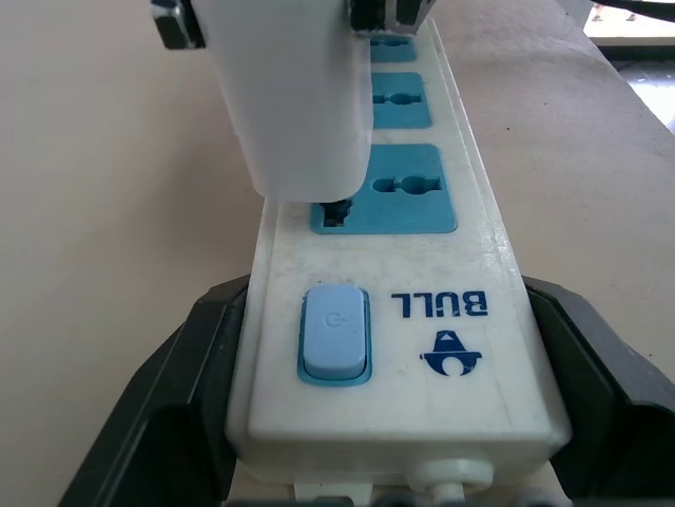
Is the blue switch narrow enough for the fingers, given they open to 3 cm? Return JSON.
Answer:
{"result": true}
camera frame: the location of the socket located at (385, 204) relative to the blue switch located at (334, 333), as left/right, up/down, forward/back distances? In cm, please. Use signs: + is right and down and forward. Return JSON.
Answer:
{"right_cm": 1.2, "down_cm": -2.5, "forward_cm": 2.4}
